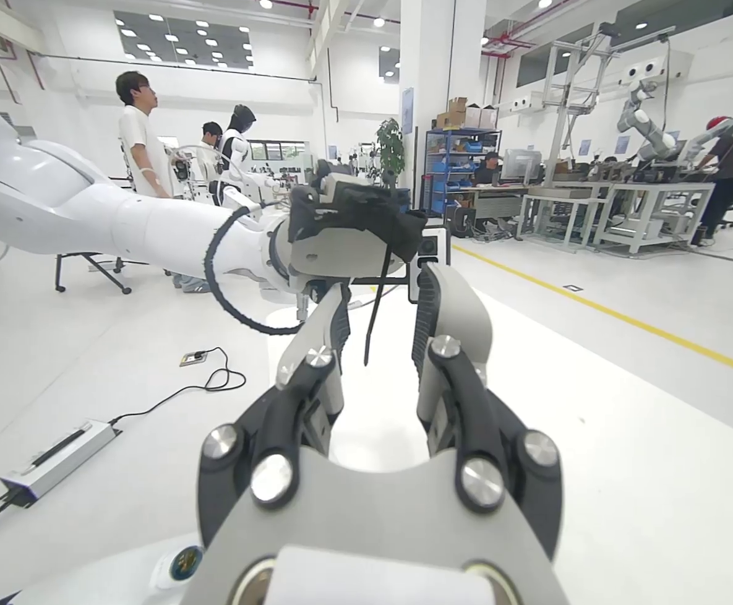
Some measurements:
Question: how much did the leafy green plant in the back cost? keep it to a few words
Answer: can't tell from the photo

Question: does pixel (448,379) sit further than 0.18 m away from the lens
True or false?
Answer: False

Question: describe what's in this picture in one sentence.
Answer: a gripper's open jaws point into a bright white robotics lab, with a white robot arm on the left and people, workbenches and other robots in the background.

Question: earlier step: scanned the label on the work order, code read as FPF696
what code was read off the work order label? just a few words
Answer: it was FPF696

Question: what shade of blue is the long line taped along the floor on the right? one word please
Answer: yellow

